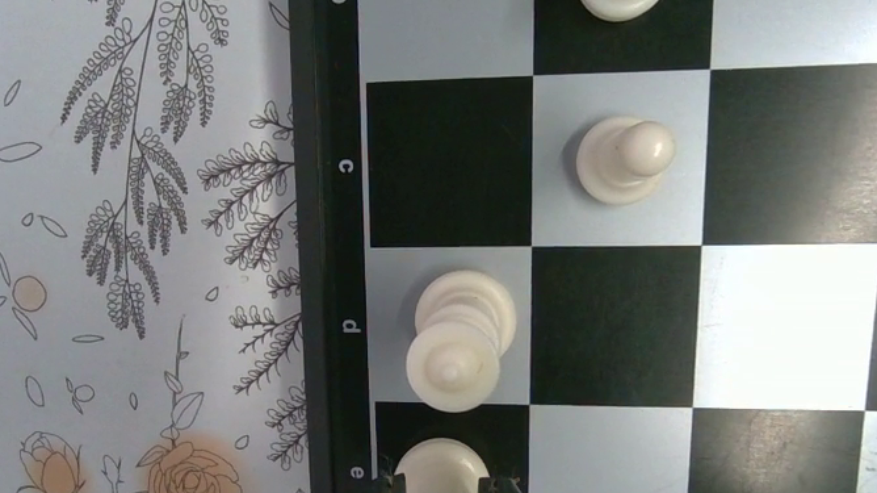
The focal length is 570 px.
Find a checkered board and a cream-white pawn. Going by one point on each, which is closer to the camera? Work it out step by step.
Checkered board: pixel (731, 417), depth ≈ 11.1 cm
Cream-white pawn: pixel (626, 147), depth ≈ 8.7 cm
Comparison: 8.7 < 11.1
Answer: cream-white pawn
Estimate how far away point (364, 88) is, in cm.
10.9
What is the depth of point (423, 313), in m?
0.11
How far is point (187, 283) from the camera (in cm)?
13.7
